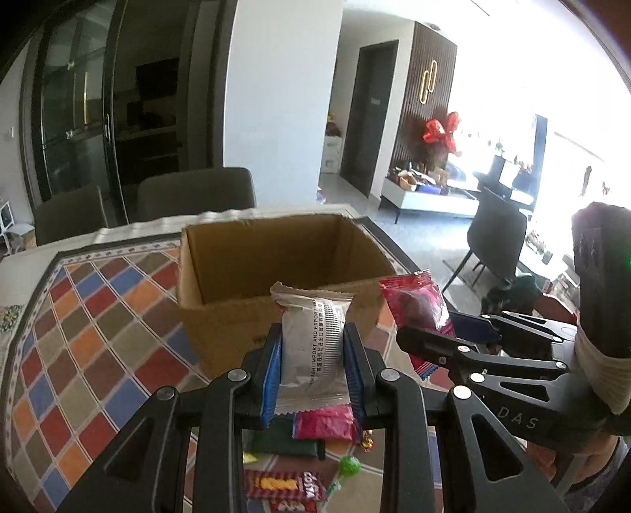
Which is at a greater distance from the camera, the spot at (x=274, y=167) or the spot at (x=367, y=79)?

The spot at (x=367, y=79).

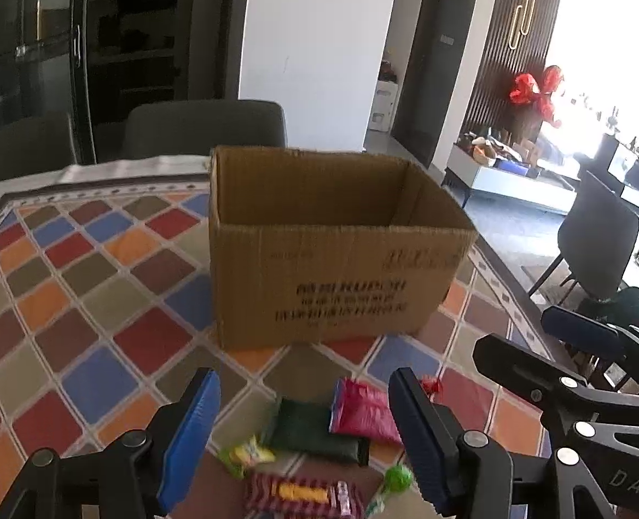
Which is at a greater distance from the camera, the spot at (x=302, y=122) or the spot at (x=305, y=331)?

The spot at (x=302, y=122).

